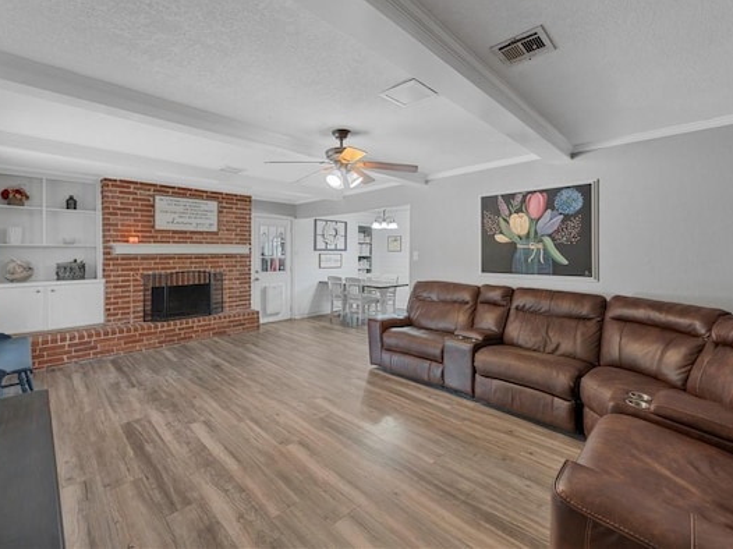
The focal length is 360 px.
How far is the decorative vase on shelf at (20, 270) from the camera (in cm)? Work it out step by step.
Edges: (4, 271), (34, 271)
True size ≈ 35.3 cm
Size in pixels = 34 - 4 = 30 px
Depth = focal length * true size / size in pixels = 360 * 35.3 / 30 = 423.6 cm
